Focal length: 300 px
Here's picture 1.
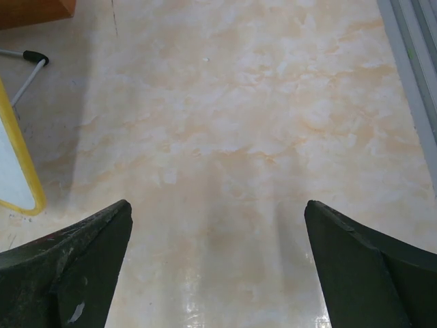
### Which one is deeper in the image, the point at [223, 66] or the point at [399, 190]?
The point at [223, 66].

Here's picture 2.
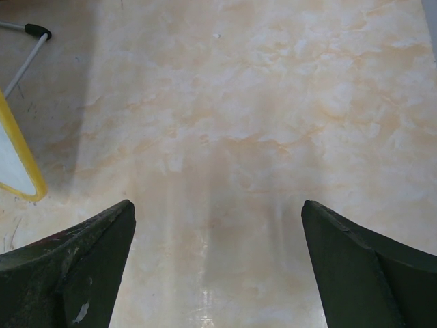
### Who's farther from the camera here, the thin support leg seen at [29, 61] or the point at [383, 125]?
The thin support leg seen at [29, 61].

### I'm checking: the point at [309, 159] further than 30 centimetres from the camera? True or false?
False.

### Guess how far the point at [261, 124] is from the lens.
Approximately 23.6 centimetres.

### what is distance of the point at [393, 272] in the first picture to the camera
Approximately 7.2 centimetres.

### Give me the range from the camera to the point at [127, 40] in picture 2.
Approximately 28.4 centimetres.

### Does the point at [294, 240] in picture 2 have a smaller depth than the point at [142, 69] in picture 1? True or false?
True.

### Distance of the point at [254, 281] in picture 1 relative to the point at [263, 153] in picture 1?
Approximately 10.2 centimetres.

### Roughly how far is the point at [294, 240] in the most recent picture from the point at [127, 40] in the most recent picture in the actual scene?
Approximately 23.6 centimetres.

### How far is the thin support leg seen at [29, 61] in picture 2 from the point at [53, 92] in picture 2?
Approximately 4.6 centimetres.

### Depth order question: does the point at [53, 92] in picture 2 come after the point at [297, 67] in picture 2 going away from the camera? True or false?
True.

